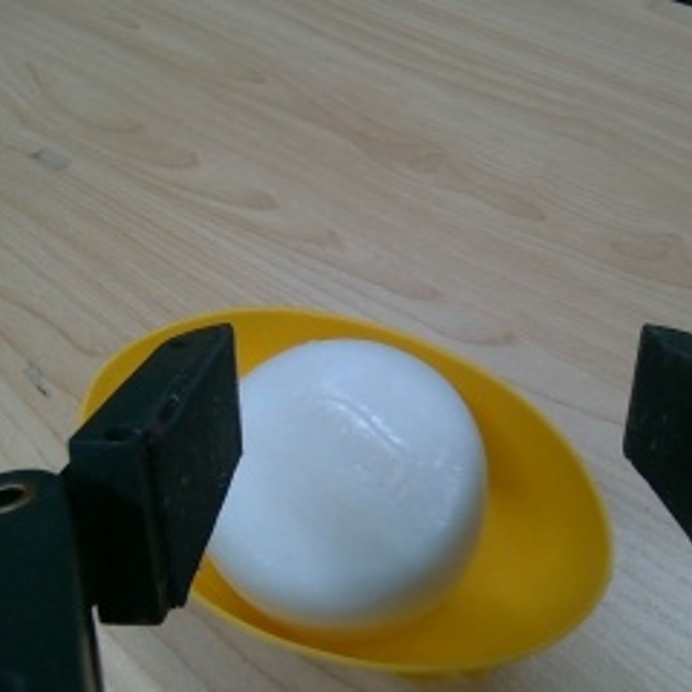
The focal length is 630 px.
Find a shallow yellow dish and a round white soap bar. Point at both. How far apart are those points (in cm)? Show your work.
Shallow yellow dish: pixel (529, 589), depth ≈ 13.5 cm
Round white soap bar: pixel (344, 540), depth ≈ 12.3 cm
Offset across the image ≈ 4.2 cm
Depth offset = 13.5 - 12.3 = 1.2 cm
Distance = √(offset across the image² + depth offset²) = √(4.2² + 1.2²) = 4.4 cm
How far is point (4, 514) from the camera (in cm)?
6.3
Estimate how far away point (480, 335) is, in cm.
22.4
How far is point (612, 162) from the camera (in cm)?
26.9
